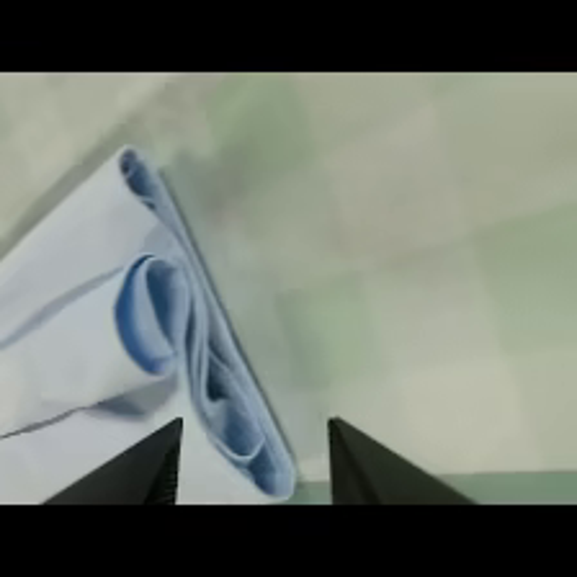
The point at (318, 410) vs the point at (235, 99), which is nearer the lens? Tell me briefly. Pretty sure it's the point at (235, 99).
What distance separates the point at (542, 405) from the camera? Tell me briefly. The point at (542, 405) sits about 7.5 inches away.
Is the camera closer to the point at (418, 292) than to the point at (325, 441)? yes
What's the spatial distance between the point at (235, 99) and the point at (318, 410)? Tell me briefly. My estimate is 5.1 inches.
